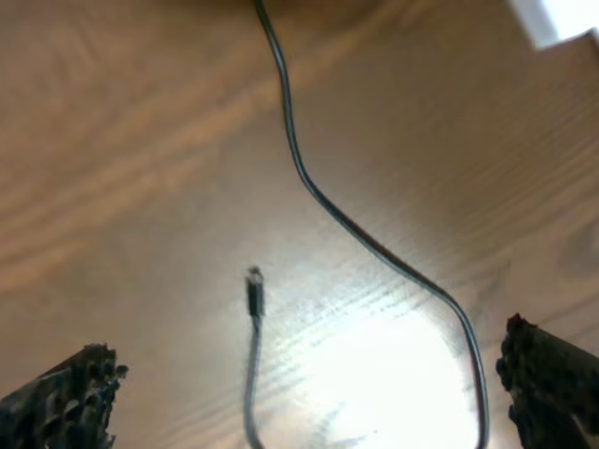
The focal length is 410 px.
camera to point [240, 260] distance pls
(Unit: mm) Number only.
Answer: 277
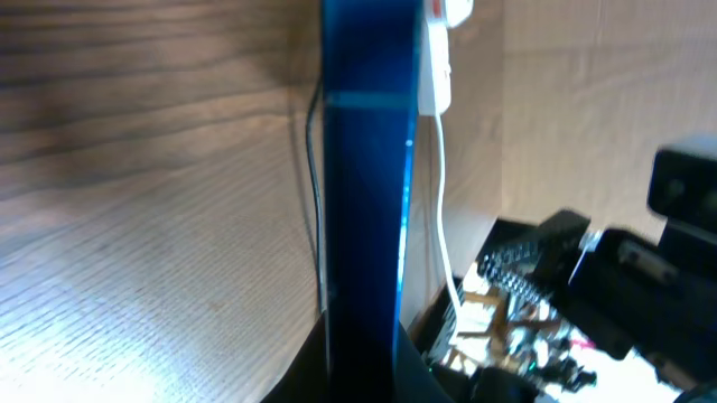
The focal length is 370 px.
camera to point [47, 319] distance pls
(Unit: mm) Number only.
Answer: 163
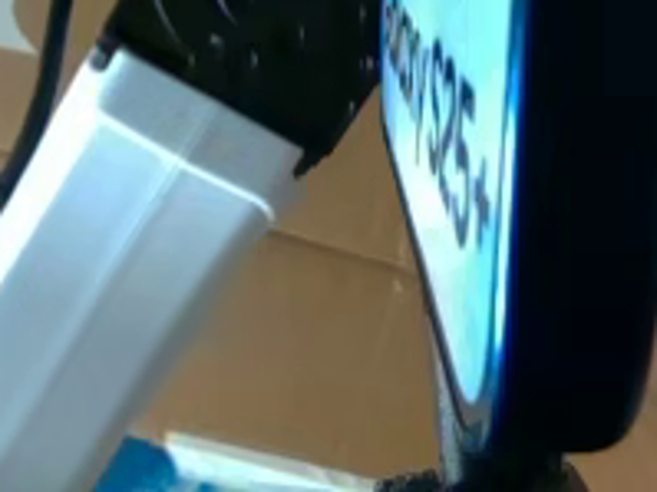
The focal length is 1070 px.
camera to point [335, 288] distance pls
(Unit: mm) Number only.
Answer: 973
